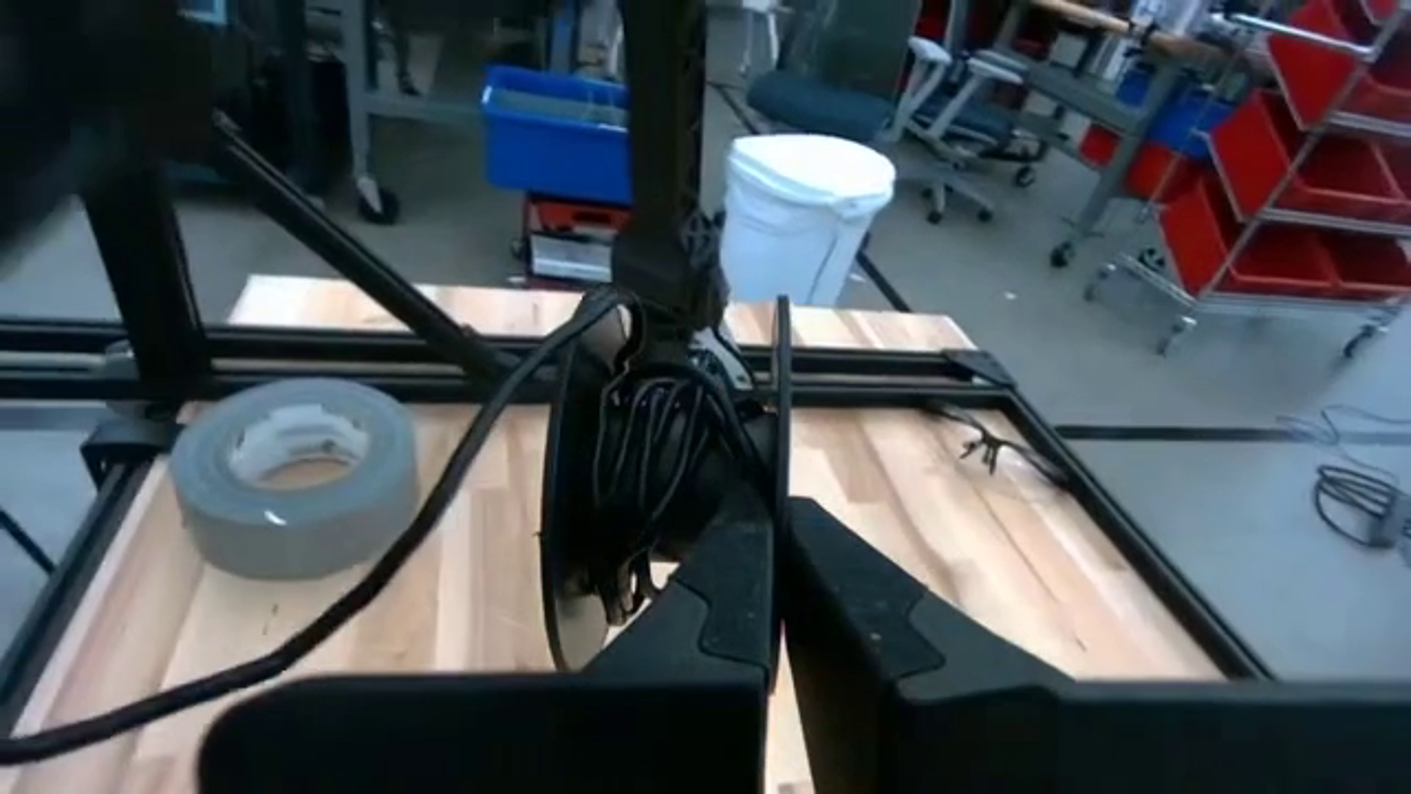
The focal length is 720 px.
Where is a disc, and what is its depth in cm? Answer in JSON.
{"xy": [576, 618], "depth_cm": 11.9}
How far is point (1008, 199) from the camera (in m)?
3.972
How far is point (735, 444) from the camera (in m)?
0.123
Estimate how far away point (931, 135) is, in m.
3.408
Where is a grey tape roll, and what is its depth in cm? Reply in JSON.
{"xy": [272, 532], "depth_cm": 39.6}
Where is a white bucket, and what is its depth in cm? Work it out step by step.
Pixel: (810, 184)
Opposite edges: (728, 214), (869, 225)
Apparent size = √((869 - 728)² + (225 - 214)²) = 141 px
Real size ≈ 36.4 cm
Depth = focal length · real size / apparent size = 720 · 36.4 / 141 = 185.9 cm
